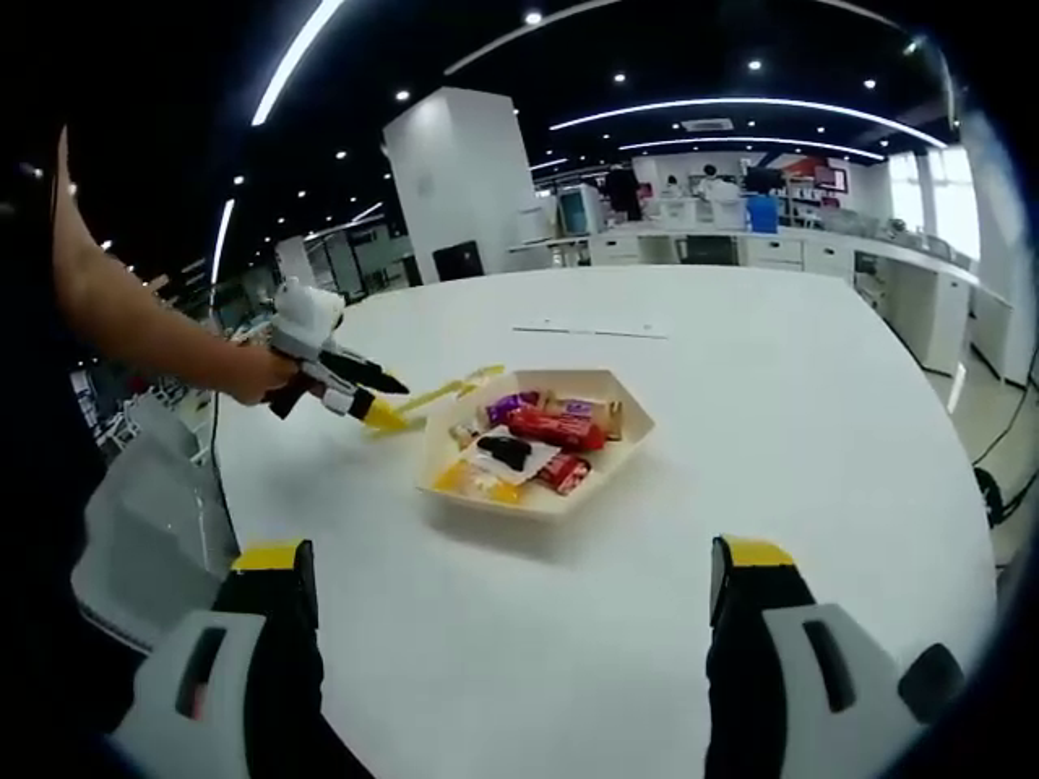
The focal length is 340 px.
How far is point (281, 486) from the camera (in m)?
0.350
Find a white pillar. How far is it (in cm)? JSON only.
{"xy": [463, 179], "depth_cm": 263.5}
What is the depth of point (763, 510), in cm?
18.7
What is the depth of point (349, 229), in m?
4.936
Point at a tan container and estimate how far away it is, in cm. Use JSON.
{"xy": [596, 385], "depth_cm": 35.6}
